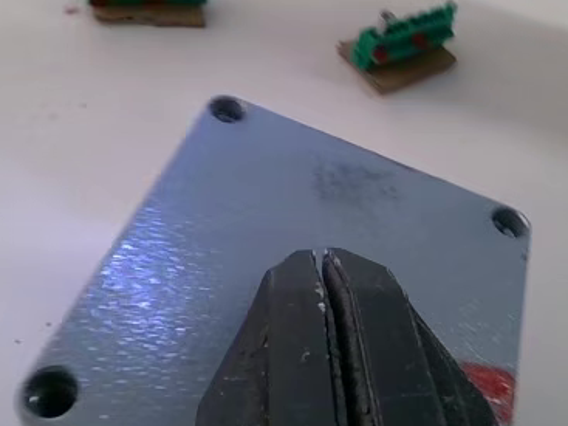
[INFO] nearest to cam (the lid located at (x=322, y=216)|pixel (x=321, y=305)): pixel (x=321, y=305)
[INFO] estimated depth of pixel (x=311, y=130): 13.1 cm
[INFO] farther from camera (pixel (x=164, y=268) vs pixel (x=198, y=3)): pixel (x=198, y=3)
[INFO] distance camera to pixel (x=160, y=310): 9.9 cm
[INFO] sensor-to-pixel (x=280, y=157) distance: 12.5 cm
[INFO] pixel (x=280, y=326) camera depth: 7.4 cm
